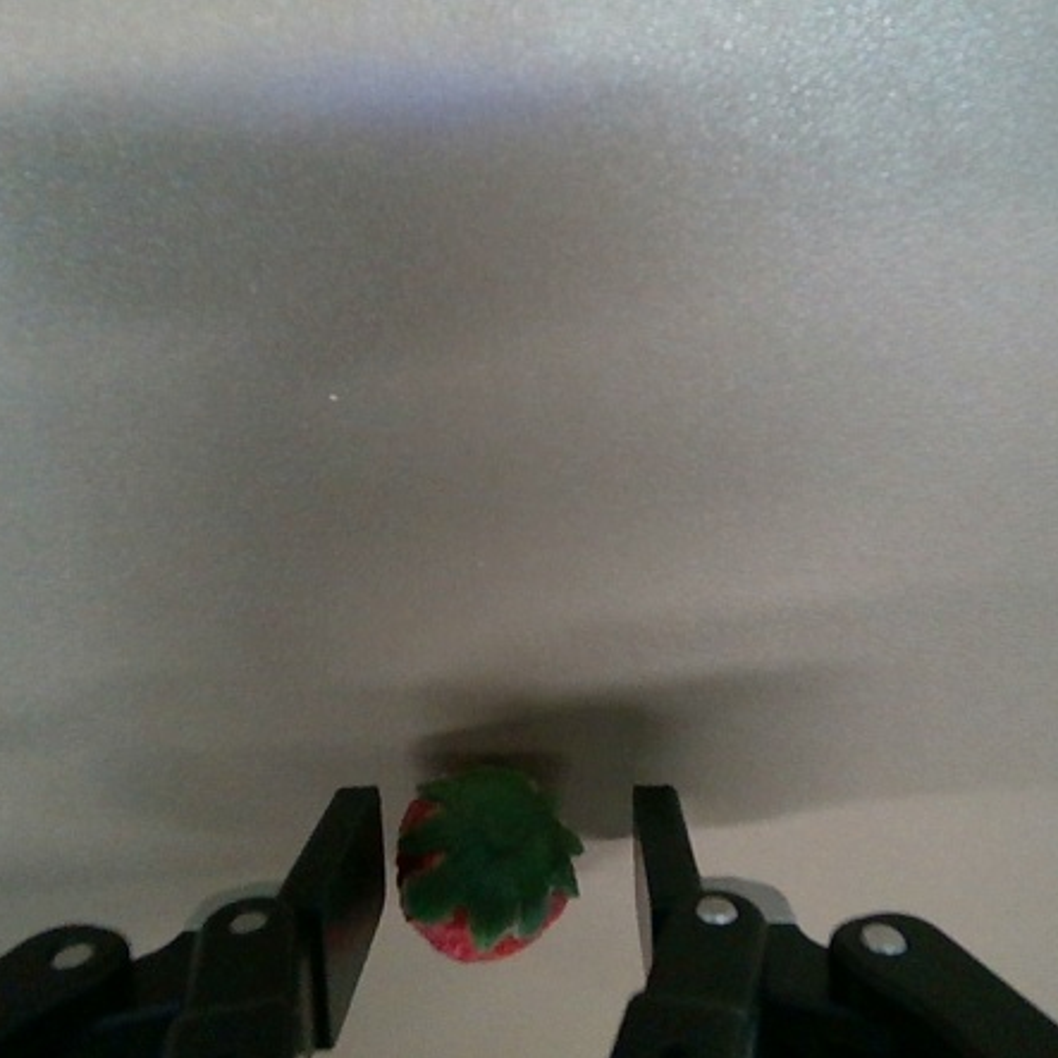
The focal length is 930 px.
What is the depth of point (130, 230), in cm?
13.0
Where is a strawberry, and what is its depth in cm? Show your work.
Location: (486, 870)
Edge pixels: (489, 765), (489, 956)
Span in the image = 956 - 765 = 191 px
Physical span: about 2.9 cm
Depth = focal length * physical span / span in the image = 930 * 2.9 / 191 = 14.1 cm
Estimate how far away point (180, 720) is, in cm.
16.2
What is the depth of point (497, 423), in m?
0.14
